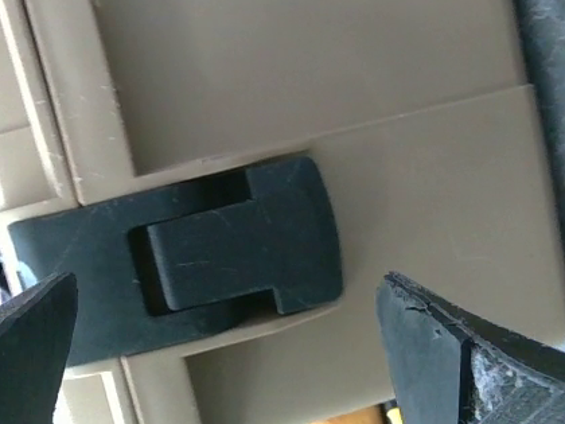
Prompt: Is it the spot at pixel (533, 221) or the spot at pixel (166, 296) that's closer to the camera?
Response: spot at pixel (166, 296)

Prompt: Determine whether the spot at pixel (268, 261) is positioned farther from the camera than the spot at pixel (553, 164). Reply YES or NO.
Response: NO

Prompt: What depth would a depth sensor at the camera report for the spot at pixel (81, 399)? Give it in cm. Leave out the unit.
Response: 17.7

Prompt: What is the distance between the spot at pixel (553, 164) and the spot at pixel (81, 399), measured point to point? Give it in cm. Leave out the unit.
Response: 20.0

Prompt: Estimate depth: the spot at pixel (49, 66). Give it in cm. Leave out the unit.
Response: 16.0

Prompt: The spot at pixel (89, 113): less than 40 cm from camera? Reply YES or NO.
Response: YES

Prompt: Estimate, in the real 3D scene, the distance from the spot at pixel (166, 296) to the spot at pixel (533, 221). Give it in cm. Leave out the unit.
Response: 14.3

